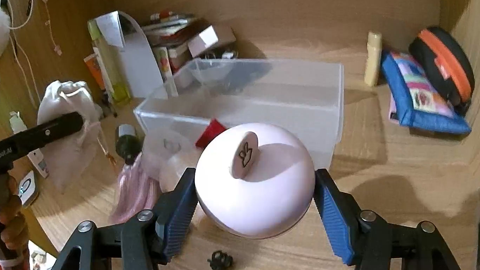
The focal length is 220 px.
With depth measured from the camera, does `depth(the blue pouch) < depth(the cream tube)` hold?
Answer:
yes
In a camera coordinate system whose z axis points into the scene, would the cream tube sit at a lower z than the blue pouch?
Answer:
no
